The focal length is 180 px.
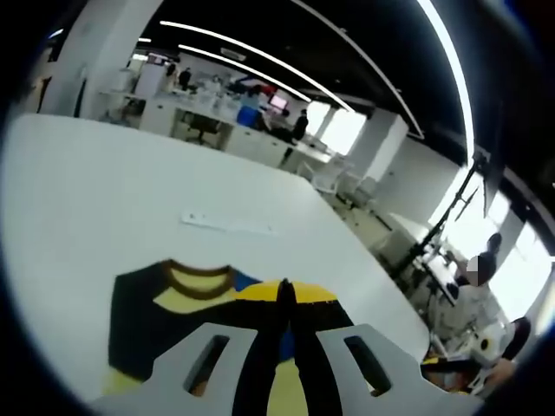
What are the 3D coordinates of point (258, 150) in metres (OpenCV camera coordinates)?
(-0.344, -0.704, 2.343)

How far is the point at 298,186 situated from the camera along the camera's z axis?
40.84 inches

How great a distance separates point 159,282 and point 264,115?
2429mm

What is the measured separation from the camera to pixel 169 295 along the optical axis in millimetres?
230

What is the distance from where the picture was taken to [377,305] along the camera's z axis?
0.45 m

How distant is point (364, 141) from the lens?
158.90 inches

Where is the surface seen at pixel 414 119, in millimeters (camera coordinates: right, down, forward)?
(2905, -1903, 3059)

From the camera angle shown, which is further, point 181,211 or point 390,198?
point 390,198

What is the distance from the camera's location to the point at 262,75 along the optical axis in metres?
5.22

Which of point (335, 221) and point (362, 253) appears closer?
point (362, 253)

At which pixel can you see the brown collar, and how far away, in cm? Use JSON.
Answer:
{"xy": [199, 279], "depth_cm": 28.8}

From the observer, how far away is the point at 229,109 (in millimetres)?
2036

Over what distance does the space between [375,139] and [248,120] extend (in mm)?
3070

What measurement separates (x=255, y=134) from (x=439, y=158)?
4.39 m

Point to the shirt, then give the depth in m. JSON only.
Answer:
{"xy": [152, 303], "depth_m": 0.198}

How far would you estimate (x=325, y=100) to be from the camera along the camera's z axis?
587.1 cm

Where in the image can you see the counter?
[104,199]

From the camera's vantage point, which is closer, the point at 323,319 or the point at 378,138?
the point at 323,319

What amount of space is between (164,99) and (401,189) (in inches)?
206.62

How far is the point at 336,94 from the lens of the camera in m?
4.92
